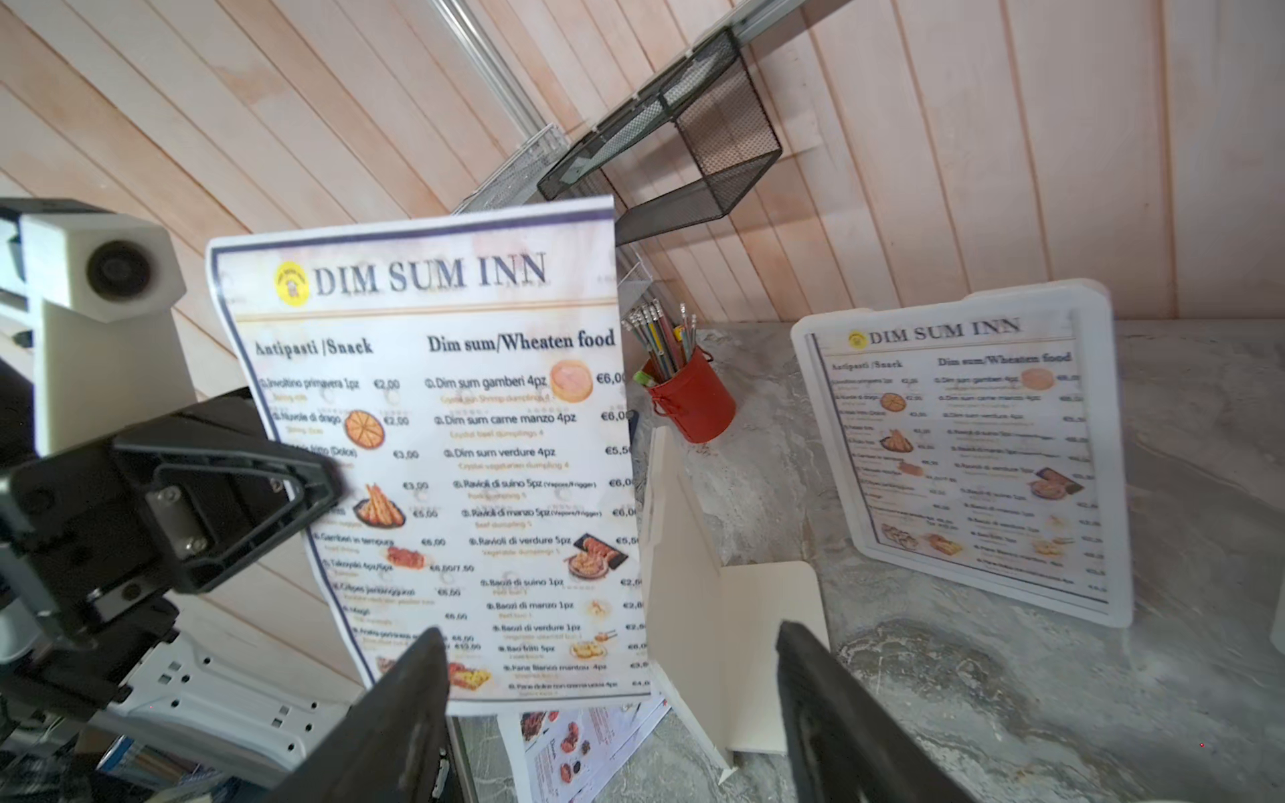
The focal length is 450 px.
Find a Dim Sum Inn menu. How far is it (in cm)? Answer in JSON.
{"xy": [425, 341], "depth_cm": 14.3}
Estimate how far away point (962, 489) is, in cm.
32.1
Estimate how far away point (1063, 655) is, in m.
0.29
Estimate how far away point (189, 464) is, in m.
0.16
